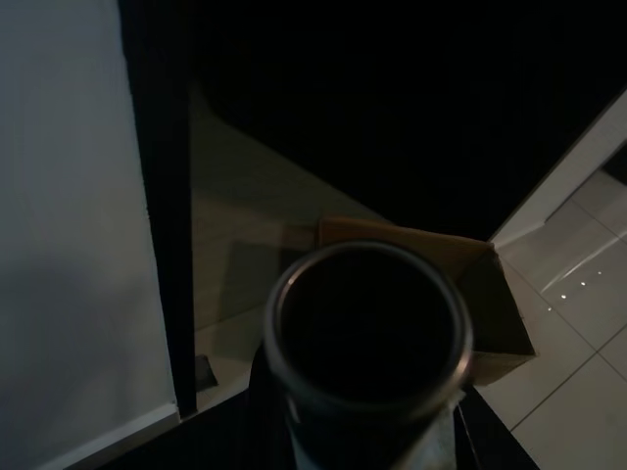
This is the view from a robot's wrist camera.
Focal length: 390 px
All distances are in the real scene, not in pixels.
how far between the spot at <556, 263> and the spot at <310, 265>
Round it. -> 130cm
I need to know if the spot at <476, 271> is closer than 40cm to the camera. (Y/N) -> N
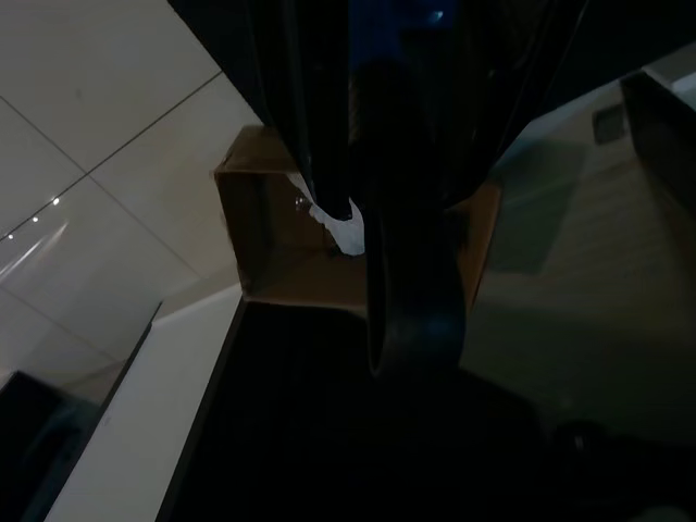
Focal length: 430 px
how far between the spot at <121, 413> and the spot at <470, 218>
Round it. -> 74cm
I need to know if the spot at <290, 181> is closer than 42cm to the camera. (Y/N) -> N
